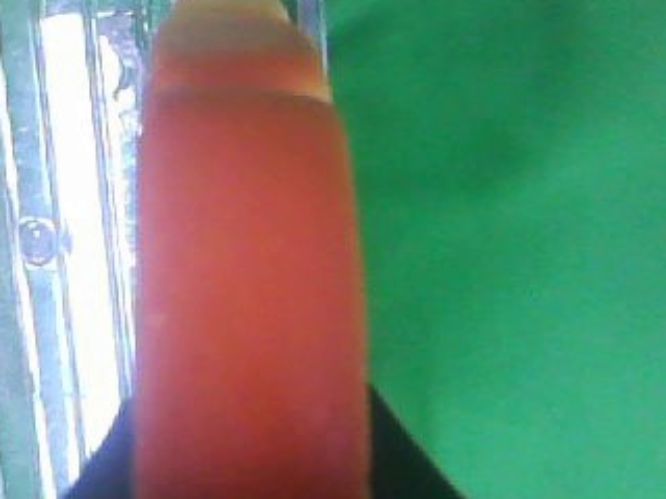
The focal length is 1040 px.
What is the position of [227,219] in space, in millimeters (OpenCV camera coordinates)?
(-8, -2, 83)

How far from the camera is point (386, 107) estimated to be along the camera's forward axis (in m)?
0.214

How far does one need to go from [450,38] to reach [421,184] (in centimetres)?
3.0

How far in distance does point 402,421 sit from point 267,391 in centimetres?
15.4

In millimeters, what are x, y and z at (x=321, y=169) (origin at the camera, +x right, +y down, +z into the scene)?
(-1, -7, 86)

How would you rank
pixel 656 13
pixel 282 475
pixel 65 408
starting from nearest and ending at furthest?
pixel 282 475 → pixel 656 13 → pixel 65 408

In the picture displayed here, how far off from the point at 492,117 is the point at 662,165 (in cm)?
3.4

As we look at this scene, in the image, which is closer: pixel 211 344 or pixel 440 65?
pixel 211 344

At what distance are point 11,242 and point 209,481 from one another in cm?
15.9

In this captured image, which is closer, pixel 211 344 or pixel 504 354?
pixel 211 344

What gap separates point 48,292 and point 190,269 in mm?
153

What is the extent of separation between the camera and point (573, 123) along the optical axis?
0.213 metres

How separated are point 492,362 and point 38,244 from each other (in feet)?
0.331

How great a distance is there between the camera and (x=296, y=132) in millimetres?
87

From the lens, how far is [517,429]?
0.229 meters

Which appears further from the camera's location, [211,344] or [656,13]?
[656,13]

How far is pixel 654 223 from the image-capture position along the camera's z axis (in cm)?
21.7

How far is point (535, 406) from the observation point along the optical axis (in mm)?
228

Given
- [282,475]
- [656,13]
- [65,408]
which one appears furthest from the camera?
[65,408]

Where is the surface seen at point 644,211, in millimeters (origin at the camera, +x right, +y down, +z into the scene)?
(62, -8, 217)

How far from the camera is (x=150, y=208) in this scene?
0.283 ft

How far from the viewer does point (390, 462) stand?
0.100m

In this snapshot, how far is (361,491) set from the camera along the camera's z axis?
8.3 cm
